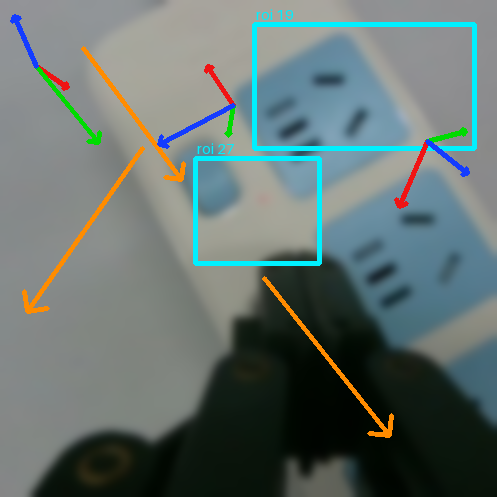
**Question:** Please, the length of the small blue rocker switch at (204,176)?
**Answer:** 1.8 centimetres

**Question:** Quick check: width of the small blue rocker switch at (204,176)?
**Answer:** 1.1 centimetres

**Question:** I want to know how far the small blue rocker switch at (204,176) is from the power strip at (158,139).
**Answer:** 1.6 centimetres

